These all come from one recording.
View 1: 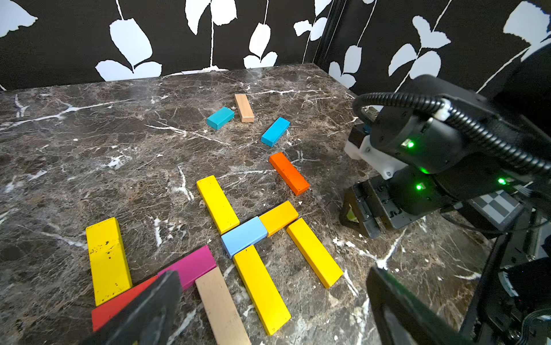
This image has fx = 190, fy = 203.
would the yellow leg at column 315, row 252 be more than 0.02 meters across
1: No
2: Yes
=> 2
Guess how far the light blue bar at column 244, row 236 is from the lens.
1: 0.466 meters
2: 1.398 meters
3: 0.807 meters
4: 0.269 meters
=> 4
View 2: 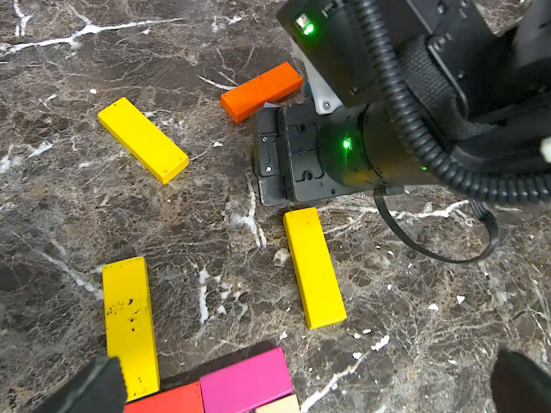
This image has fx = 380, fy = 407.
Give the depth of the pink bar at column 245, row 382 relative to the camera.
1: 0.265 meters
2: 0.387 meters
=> 1
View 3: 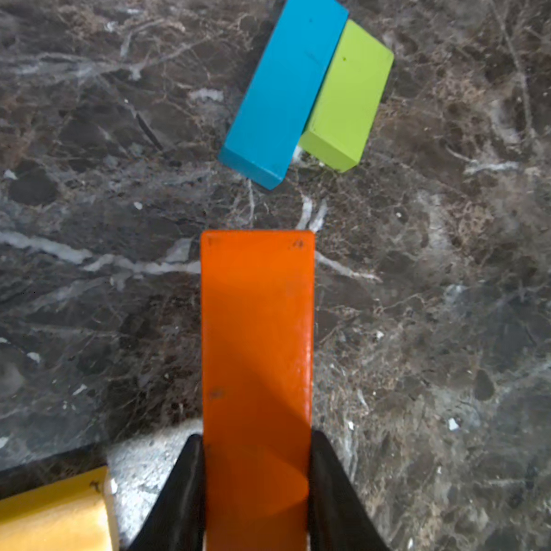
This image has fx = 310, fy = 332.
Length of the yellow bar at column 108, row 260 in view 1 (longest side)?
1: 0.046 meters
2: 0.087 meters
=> 2
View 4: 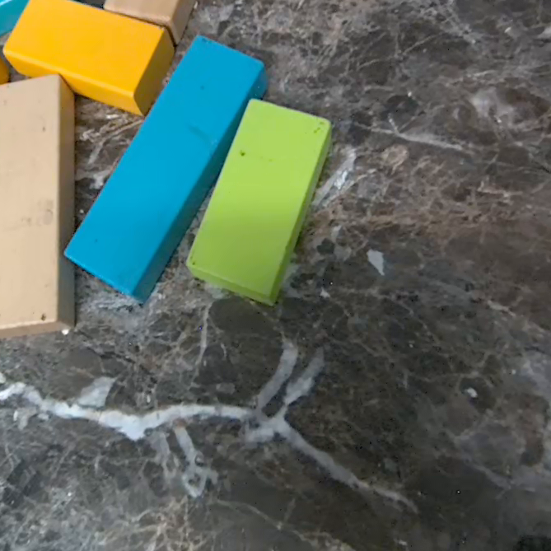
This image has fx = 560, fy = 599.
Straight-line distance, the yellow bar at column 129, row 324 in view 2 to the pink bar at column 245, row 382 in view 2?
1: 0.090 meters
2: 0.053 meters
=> 1
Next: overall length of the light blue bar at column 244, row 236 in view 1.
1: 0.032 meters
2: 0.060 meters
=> 2
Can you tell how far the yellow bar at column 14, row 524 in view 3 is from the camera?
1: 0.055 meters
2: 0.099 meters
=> 2
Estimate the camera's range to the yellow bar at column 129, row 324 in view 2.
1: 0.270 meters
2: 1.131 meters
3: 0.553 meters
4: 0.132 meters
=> 1
